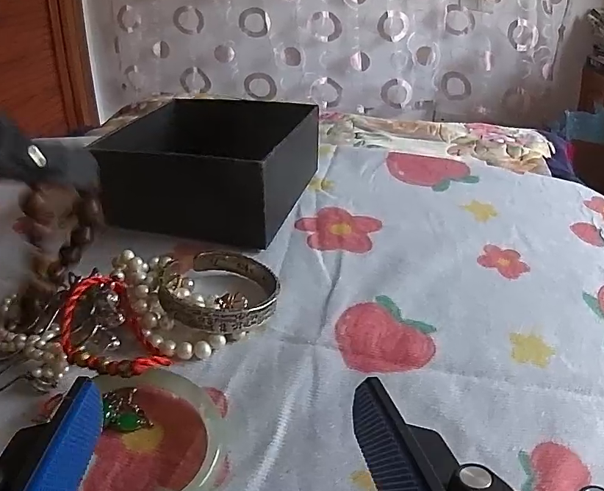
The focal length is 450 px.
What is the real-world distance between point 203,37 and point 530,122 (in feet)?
5.360

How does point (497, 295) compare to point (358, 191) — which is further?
point (358, 191)

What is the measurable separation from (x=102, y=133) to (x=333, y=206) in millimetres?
1110

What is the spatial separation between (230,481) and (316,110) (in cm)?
26.4

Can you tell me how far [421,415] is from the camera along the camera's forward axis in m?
0.172

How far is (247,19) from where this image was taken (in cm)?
194.8

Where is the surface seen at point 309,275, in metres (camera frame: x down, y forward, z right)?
(0.016, 0.252, 0.004)

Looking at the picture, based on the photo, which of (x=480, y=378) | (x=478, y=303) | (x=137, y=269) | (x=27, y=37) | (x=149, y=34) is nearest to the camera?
(x=480, y=378)

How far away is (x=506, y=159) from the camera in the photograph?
1137 mm

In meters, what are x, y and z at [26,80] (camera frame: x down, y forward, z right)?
(-0.484, 1.045, -0.753)

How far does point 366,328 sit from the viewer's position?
21.5 centimetres

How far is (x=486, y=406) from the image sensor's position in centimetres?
17.5

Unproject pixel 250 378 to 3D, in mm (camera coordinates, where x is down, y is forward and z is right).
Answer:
(57, 187, -21)

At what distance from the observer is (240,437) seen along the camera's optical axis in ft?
0.528

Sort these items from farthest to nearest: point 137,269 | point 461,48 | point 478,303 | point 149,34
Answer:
point 149,34 > point 461,48 > point 478,303 > point 137,269

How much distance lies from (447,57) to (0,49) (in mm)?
1803

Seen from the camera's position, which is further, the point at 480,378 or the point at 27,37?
the point at 27,37

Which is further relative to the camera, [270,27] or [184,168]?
[270,27]

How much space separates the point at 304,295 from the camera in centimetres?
23.6

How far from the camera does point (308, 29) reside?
6.369 ft

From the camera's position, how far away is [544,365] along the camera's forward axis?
7.62 inches

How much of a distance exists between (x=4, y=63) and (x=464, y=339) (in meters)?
1.248

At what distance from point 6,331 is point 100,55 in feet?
7.760
